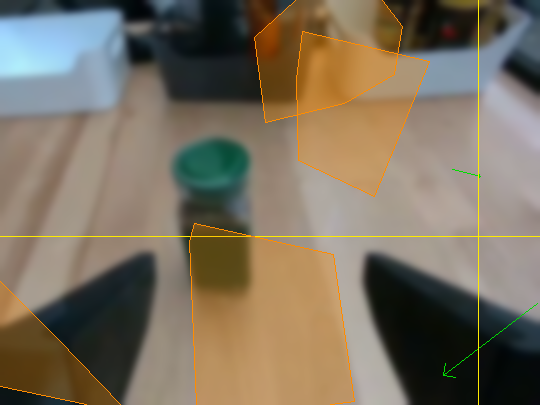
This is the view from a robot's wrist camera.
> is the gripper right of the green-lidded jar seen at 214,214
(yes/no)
Yes
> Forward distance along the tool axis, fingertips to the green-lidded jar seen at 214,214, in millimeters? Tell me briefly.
95 mm or so.
